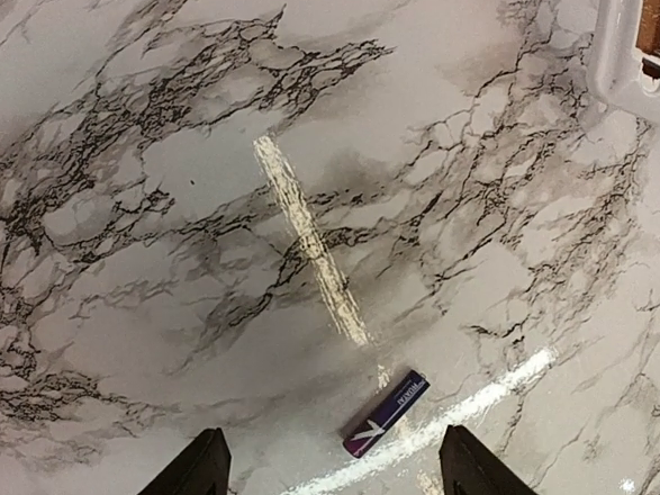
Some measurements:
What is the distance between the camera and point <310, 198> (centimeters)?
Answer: 15.4 cm.
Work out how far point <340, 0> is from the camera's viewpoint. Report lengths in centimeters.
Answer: 16.5 cm.
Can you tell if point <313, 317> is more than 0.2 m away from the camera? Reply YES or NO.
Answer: NO.
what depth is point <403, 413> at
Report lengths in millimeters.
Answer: 145 mm.
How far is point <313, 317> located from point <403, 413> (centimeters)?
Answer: 5.5 cm.
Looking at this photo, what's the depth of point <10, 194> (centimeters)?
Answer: 14.2 cm.
